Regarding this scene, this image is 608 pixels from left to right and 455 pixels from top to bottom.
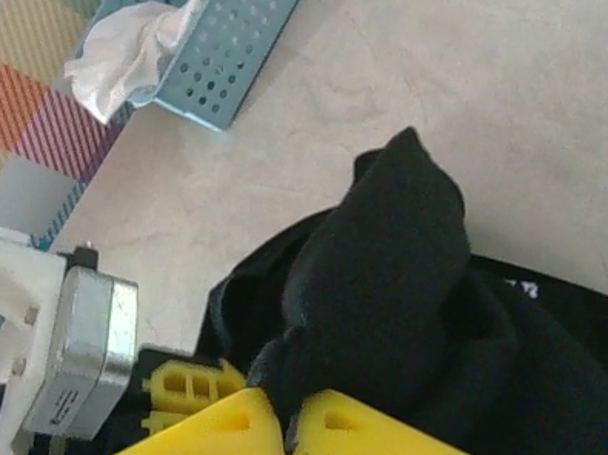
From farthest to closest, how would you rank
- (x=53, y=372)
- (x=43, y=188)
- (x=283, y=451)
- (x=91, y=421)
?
(x=43, y=188) → (x=91, y=421) → (x=53, y=372) → (x=283, y=451)

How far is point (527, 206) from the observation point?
0.34m

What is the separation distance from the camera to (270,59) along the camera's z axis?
1.745 ft

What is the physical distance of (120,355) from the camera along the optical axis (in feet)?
0.61

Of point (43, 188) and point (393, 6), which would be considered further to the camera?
point (43, 188)

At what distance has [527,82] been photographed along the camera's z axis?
14.17 inches

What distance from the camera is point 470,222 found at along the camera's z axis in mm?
355

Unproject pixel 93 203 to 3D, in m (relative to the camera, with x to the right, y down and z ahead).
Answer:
(-0.233, -0.027, 0.659)

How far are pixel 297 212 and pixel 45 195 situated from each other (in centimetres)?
41.0

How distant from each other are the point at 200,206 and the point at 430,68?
0.23 m

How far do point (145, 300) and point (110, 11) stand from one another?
0.31 m

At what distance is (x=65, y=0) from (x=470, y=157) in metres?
0.49

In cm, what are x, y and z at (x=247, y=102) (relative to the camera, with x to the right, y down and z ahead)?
(-5.1, -11.2, 53.3)

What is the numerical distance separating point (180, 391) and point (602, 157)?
9.46 inches

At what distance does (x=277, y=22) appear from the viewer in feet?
1.72

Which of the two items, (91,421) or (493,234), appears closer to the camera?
(91,421)

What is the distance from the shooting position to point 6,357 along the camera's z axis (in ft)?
2.19

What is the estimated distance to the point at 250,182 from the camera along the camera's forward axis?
496 millimetres

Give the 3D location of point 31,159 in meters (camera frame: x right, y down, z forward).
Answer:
(-0.318, -0.080, 0.688)

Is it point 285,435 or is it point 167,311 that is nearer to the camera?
point 285,435

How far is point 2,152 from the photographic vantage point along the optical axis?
2.182 ft

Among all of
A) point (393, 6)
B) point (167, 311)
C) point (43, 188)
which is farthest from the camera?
point (43, 188)

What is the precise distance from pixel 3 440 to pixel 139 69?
36.8 centimetres
